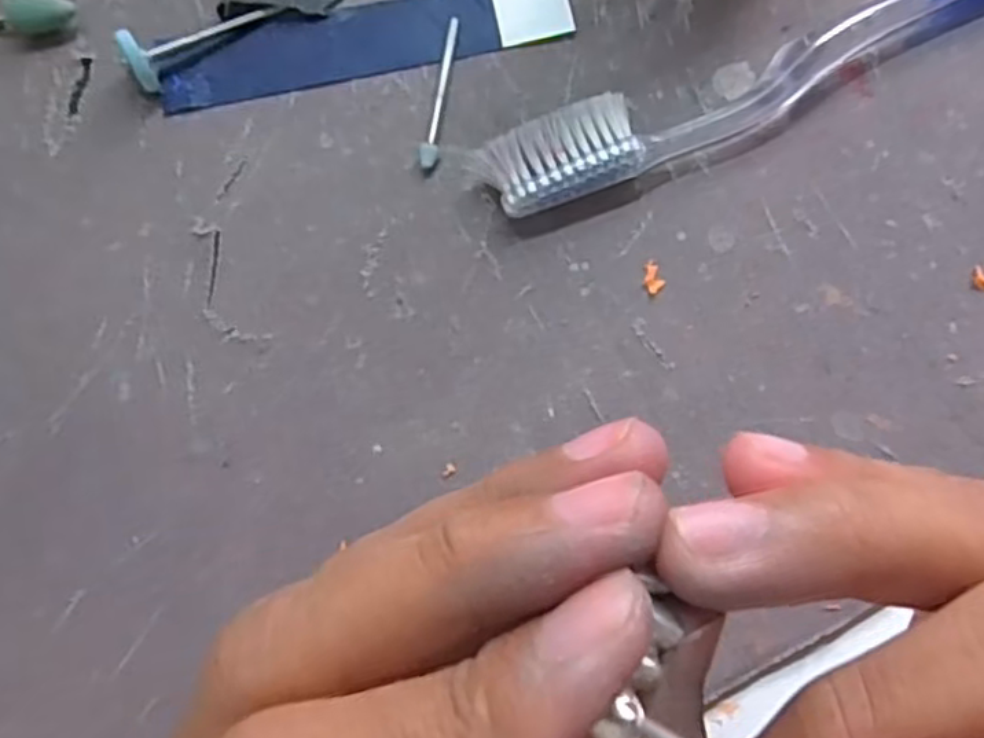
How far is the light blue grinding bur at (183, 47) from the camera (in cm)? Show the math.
Edges: (115, 37), (283, 11)
True size ~ 4.2 cm
Size in pixels = sqrt((283 - 115)**2 + (37 - 11)**2) = 170 px
Focal length ~ 860 px
Distance from the camera = focal length * true size / size in pixels = 860 * 4.2 / 170 = 21.2 cm
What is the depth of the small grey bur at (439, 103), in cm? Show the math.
Edges: (451, 18), (426, 175)
True size ~ 3.9 cm
Size in pixels = sqrt((451 - 426)**2 + (175 - 18)**2) = 159 px
Distance from the camera = focal length * true size / size in pixels = 860 * 3.9 / 159 = 21.1 cm
